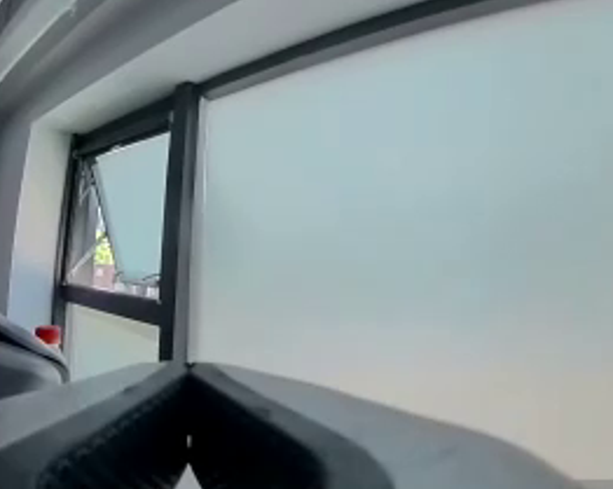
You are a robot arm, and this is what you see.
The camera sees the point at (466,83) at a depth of 83.5 centimetres.
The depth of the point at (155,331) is 120.1 centimetres.
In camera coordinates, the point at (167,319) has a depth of 109.4 centimetres.
